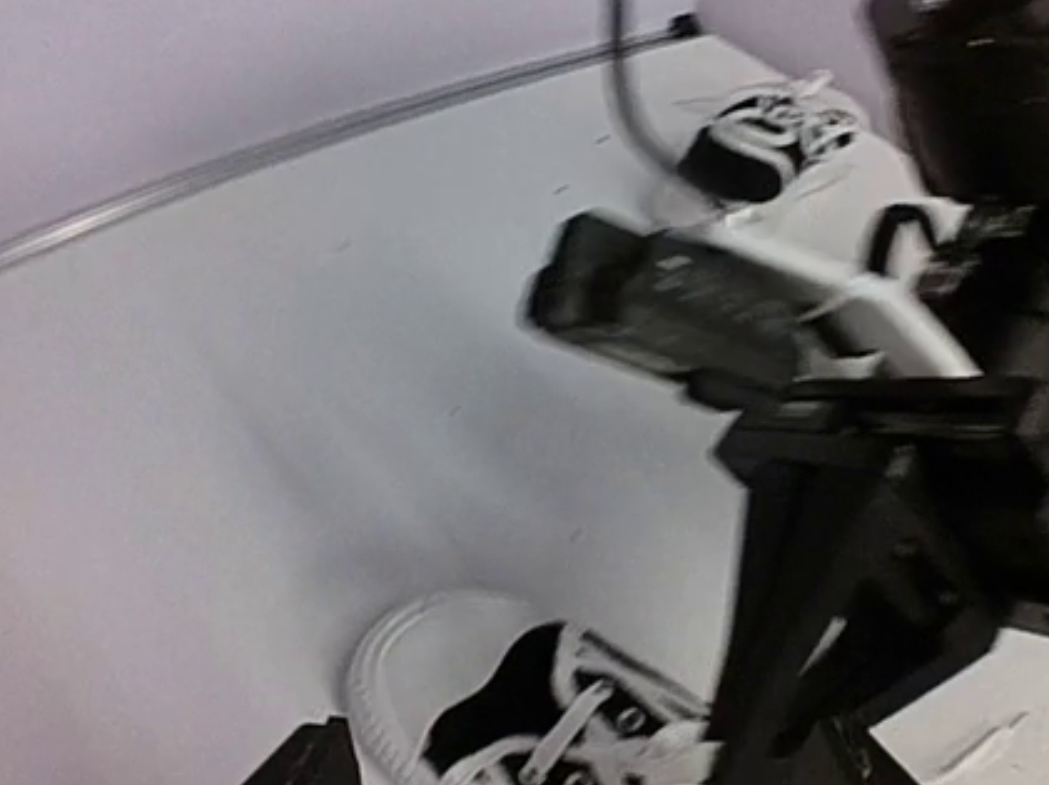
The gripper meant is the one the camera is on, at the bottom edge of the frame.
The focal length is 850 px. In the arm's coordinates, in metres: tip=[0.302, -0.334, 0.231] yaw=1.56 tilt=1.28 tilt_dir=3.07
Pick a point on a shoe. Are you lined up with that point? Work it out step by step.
Shoe: at (541, 743)
Where the gripper would land, going straight down: below the image
Gap right in the image ≈ 0.018 m
Gap up in the image ≈ 0.064 m
Image right, in the arm's axes = (cos(yaw), sin(yaw)) = (cos(1.56), sin(1.56)) = (0.011, 1.000)
Image up, in the arm's axes = (-sin(yaw), cos(yaw)) = (-1.000, 0.011)
Move = gap right × image right + gap up × image up = 0.018 × (0.011, 1.000) + 0.064 × (-1.000, 0.011) = (-0.064, 0.019) m
Goal = tip + move = (0.302, -0.334) + (-0.064, 0.019) = (0.238, -0.315) m
Distance to move = √((-0.064)² + 0.019²) = 0.067 m
Lined up (within 0.02 m)? 0.067 ≥ 0.02, so no
